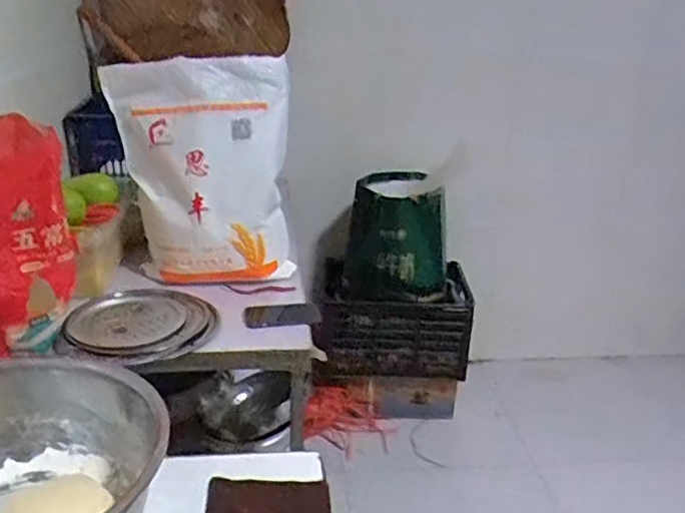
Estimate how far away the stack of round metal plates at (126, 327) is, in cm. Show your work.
Endpoints: (59, 333), (218, 321)
Actual span ≈ 31.6 cm
Span in pixels = √((218 - 59)² + (333 - 321)²) = 159 px
Focal length ≈ 650 px
Depth = focal length · actual span / span in pixels = 650 · 31.6 / 159 = 129.2 cm
